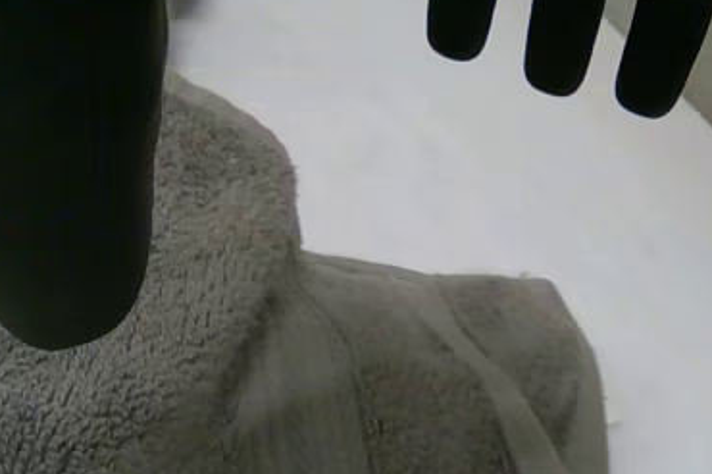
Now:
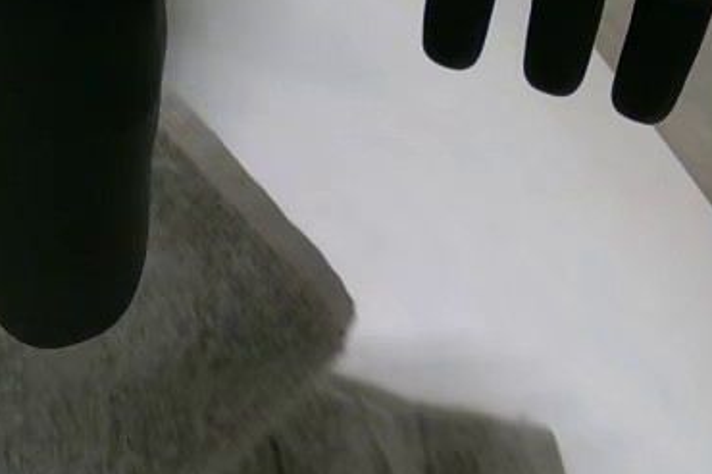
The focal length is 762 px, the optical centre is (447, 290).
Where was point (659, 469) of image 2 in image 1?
[652, 309]
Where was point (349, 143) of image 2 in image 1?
[333, 63]
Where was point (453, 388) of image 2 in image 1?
[464, 258]
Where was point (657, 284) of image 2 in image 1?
[629, 157]
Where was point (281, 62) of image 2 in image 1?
out of view
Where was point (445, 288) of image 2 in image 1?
[441, 177]
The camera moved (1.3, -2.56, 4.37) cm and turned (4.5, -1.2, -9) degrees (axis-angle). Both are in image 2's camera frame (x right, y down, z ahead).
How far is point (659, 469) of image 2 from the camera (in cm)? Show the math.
Match in image 1: (652, 309)
Lens distortion: small
Without the rotation = (652, 309) rotated by (-4.5, 1.2, 9) degrees = (660, 403)
Shift in y = 403 - 469 = -66 px
Pixels from centre = 403 - 290 = 113 px
Depth = (focal length * move down - pixels from centre * move ahead) / shift = (762 * (-2.56) - 113 * 4.37) / (-66) = (-1950.72 - 493.81) / (-66) = -2444.53 / (-66) = 37.0 cm
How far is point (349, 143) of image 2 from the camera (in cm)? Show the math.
Match in image 1: (333, 63)
Lens distortion: small
Without the rotation = (333, 63) rotated by (-4.5, 1.2, 9) degrees = (383, 114)
Shift in x = 383 - 349 = 34 px
Pixels from centre = 383 - 447 = -64 px
Depth = (focal length * move right - pixels from centre * move ahead) / shift = (762 * 1.3 - (-64) * 4.37) / 34 = (990.6 - (-279.68)) / 34 = 1270.28 / 34 = 37.4 cm
